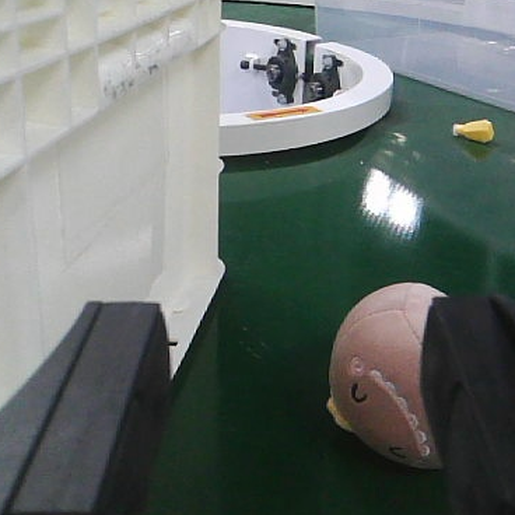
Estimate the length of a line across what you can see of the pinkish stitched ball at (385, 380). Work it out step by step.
Real size ≈ 7.2 cm
Edge pixels: (384, 455), (388, 286)
Apparent size = √((388 - 384)² + (455 - 286)²) = 169 px
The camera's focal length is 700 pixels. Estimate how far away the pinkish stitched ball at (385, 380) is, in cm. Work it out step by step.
Distance = focal length × real size / apparent size = 700 × 7.2 / 169 = 29.8 cm
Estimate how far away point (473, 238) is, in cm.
53.7
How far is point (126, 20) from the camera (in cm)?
26.0
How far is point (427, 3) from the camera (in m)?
1.000
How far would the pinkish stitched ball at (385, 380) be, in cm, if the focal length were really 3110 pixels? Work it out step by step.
Distance = focal length × real size / apparent size = 3110 × 7.2 / 169 = 132.5 cm
